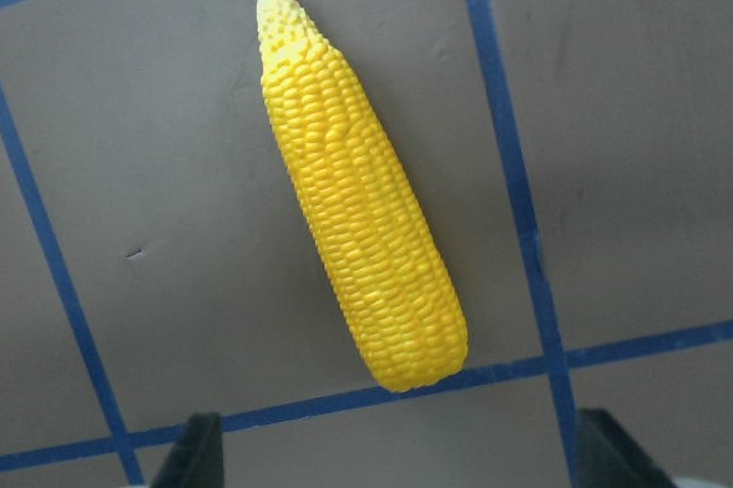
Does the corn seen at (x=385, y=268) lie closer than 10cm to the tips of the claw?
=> Yes
